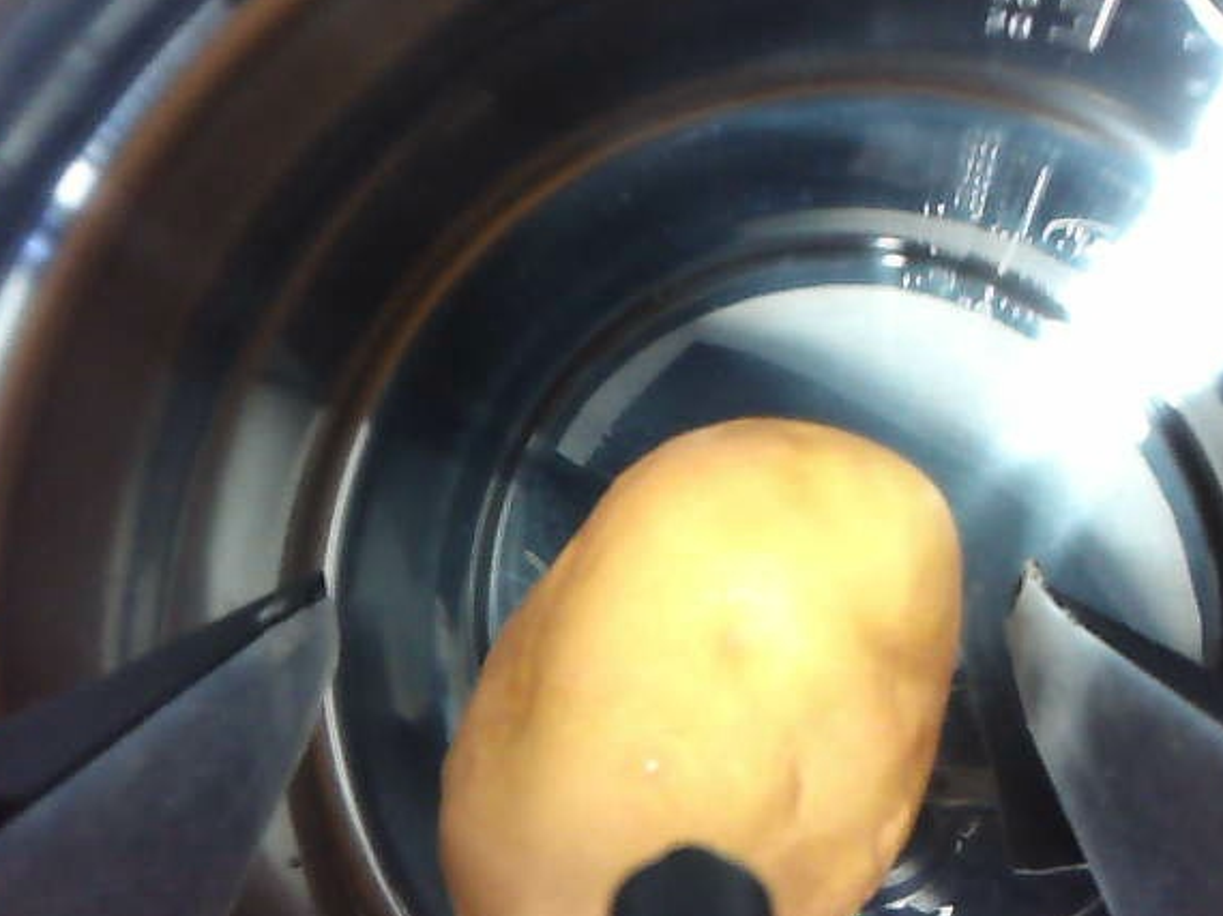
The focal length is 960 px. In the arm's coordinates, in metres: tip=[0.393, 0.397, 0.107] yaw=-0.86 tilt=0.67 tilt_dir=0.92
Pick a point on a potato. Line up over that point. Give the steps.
Potato: pixel (715, 674)
Going straight down, the gripper lands at: (675, 599)
Offset right in the image ≈ 0.008 m
Offset up in the image ≈ -0.011 m
Image right, in the arm's axes = (cos(yaw), sin(yaw)) = (cos(-0.86), sin(-0.86)) = (0.652, -0.758)
Image up, in the arm's axes = (-sin(yaw), cos(yaw)) = (0.758, 0.652)
Move = offset right × image right + offset up × image up = 0.008 × (0.652, -0.758) + (-0.011) × (0.758, 0.652) = (-0.003, -0.013) m
Goal = tip + move = (0.393, 0.397) + (-0.003, -0.013) = (0.390, 0.384) m
Distance to move = √((-0.003)² + (-0.013)²) = 0.013 m
Lined up before the move (within 0.02 m)? 0.013 < 0.02, so yes
